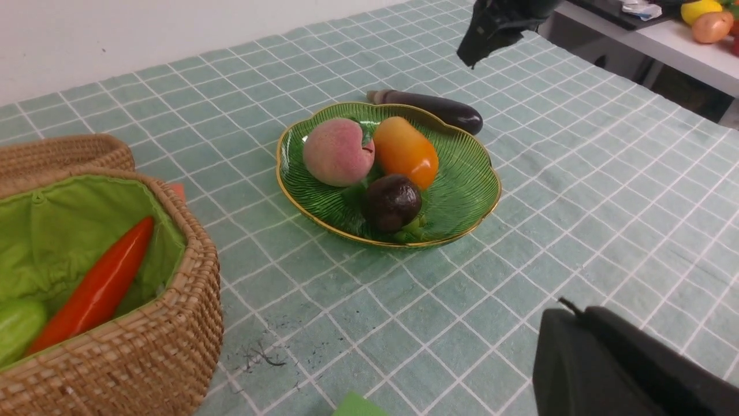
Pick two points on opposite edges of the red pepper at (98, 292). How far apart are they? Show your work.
Actual span: about 3.0 cm
Edge pixels: (82, 280), (117, 307)
Apparent span = sqrt((117 - 82)^2 + (307 - 280)^2) = 44 px
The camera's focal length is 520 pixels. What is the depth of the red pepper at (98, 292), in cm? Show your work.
Depth = focal length * actual span / apparent span = 520 * 3.0 / 44 = 35.5 cm
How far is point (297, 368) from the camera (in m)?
0.406
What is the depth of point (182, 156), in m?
0.571
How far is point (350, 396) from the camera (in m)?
0.365
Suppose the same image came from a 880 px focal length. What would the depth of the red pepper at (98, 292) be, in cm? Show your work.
Depth = focal length * actual span / apparent span = 880 * 3.0 / 44 = 60.0 cm
